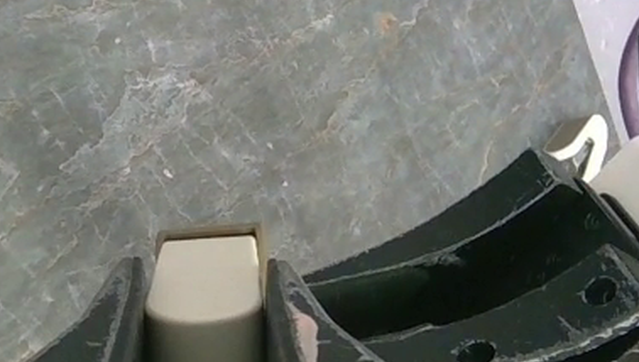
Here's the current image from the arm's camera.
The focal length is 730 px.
- Give me the range from the camera to the point at x=330, y=227. I need it in inches. Format: JSON
- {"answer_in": 17.8}
- the depth at the point at x=557, y=313, in inches? Format: JSON
- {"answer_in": 7.3}
- depth of the point at x=51, y=227
I need it in inches. Format: JSON
- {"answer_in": 13.1}
- Can you tell if the point at x=149, y=227 is more than 18 inches away from the camera? Format: JSON
- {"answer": false}
- From the camera's point of view, how much farther is the point at x=0, y=139 than the point at x=423, y=293, in inches? Format: JSON
- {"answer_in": 3.9}
